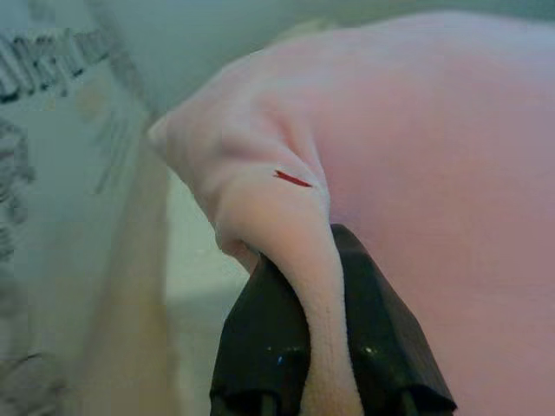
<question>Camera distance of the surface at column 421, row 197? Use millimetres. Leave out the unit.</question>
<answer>107</answer>
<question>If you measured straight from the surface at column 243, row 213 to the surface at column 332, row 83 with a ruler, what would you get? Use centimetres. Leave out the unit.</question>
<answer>7.7</answer>
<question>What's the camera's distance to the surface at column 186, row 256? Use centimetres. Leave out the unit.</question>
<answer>51.3</answer>
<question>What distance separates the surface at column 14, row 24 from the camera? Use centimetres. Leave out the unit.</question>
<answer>37.9</answer>
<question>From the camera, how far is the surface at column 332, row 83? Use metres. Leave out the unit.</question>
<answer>0.129</answer>
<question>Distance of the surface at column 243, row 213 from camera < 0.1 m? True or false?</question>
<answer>True.</answer>
